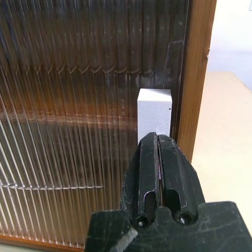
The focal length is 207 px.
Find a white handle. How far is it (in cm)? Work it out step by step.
Position in the image: (154, 113)
Edge pixels: (154, 89), (154, 132)
Size in the image = 132 − 89 = 43 px
True size ≈ 2.3 cm
Depth = focal length × true size / size in the image = 207 × 2.3 / 43 = 11.1 cm
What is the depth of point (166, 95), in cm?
10.9
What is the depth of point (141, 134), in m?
0.114
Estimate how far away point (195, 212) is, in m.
0.062
